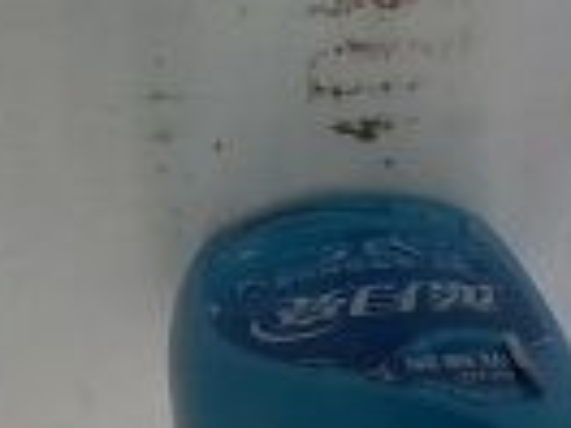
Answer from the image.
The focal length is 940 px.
Q: Along the viewing direction, how far away is pixel [101, 378]?
A: 27.9 cm.
Q: Along the viewing direction, how far away is pixel [469, 41]?
A: 25.3 cm.
Q: Along the viewing direction, how far away is pixel [15, 417]?
A: 28.2 cm.
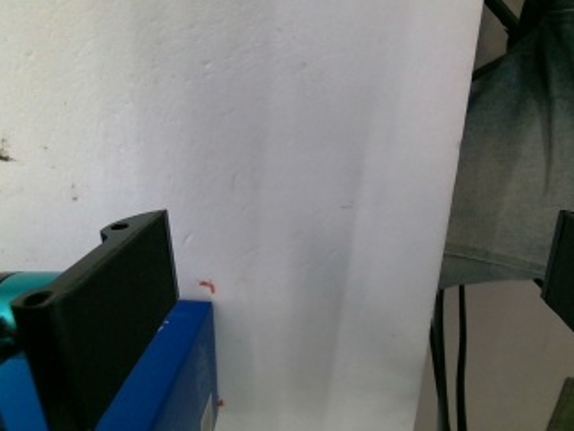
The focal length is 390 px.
Q: Along the viewing direction, how far away is pixel [69, 306]?
A: 6.4 cm.
Q: Along the viewing direction, how far away is pixel [226, 61]?
A: 20.7 cm.
Q: Along the viewing direction, how far away is pixel [336, 123]?
A: 21.2 cm.
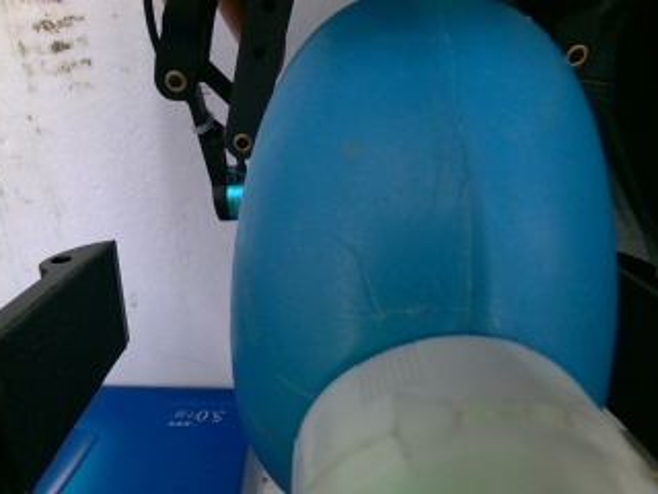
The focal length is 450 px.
Q: Along the viewing direction, how far away is pixel [15, 27]?
A: 22.7 cm.
Q: Along the viewing direction, how far away is pixel [116, 455]?
A: 24.5 cm.
Q: Along the viewing direction, how far away is pixel [385, 182]?
A: 5.2 cm.
